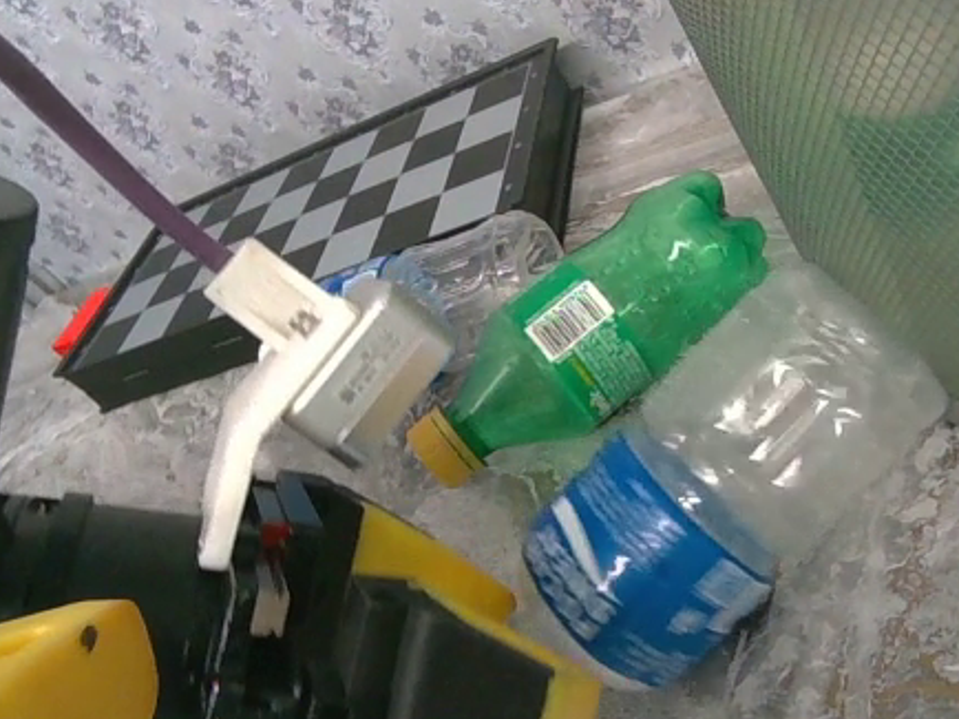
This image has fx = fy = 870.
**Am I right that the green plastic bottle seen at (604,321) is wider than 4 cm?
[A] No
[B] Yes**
B

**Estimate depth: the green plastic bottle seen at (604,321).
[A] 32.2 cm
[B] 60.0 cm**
A

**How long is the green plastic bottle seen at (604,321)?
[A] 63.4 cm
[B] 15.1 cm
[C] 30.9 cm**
B

